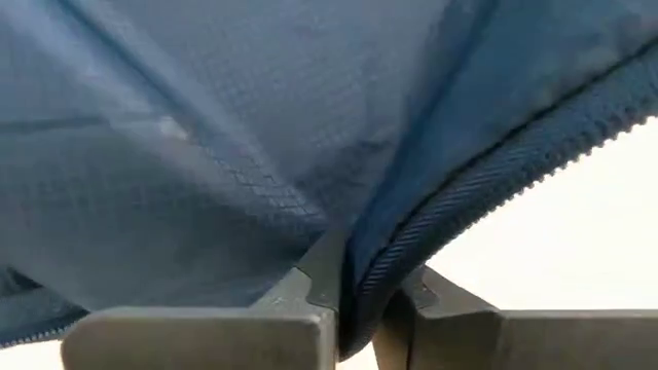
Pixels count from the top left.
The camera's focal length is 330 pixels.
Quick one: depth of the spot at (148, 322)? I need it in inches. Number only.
1.3

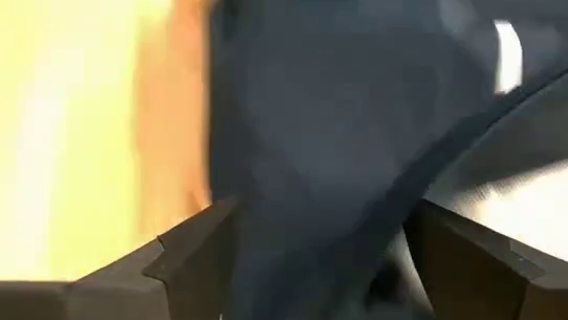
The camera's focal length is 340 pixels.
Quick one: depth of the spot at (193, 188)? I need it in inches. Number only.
10.9

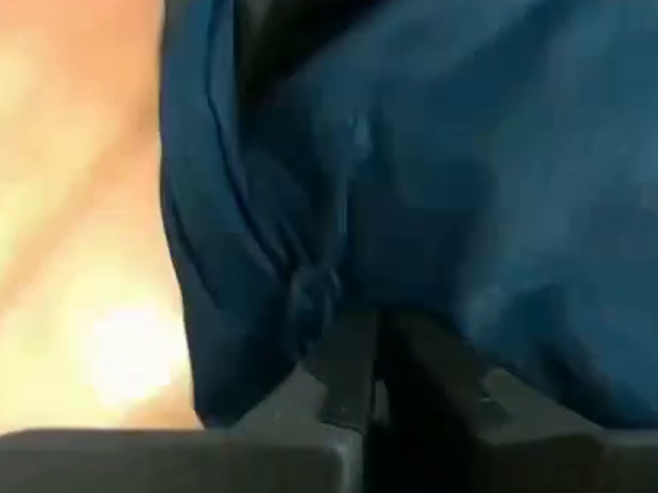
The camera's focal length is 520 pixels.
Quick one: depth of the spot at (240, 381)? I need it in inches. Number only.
4.6

